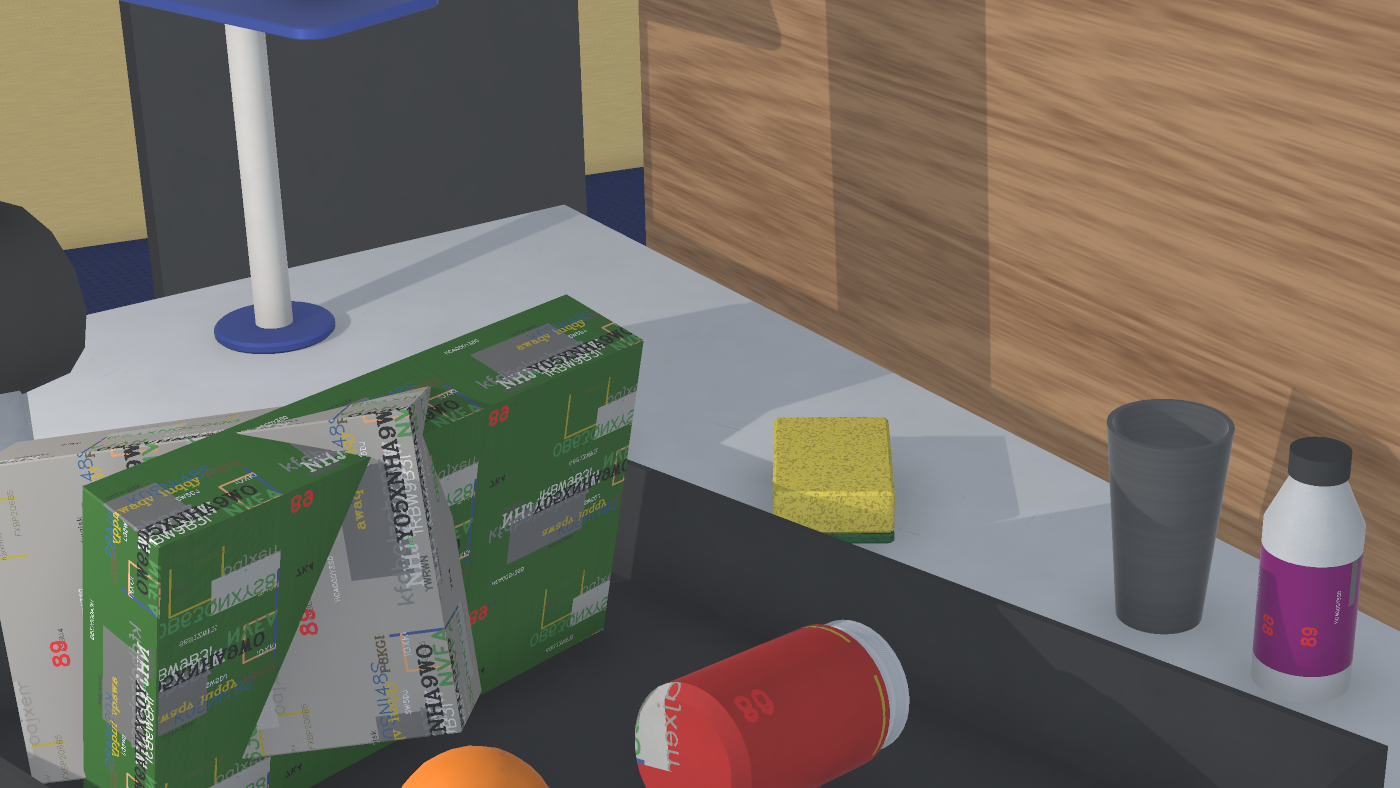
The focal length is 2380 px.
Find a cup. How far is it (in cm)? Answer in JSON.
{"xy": [1165, 508], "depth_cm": 122.9}
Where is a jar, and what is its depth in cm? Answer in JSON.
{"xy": [776, 713], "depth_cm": 102.4}
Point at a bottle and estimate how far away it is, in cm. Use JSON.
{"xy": [1309, 577], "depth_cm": 117.2}
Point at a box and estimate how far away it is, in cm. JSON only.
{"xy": [273, 513], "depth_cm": 103.2}
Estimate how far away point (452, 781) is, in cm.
101.1
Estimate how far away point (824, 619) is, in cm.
123.1
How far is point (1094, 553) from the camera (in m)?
1.35
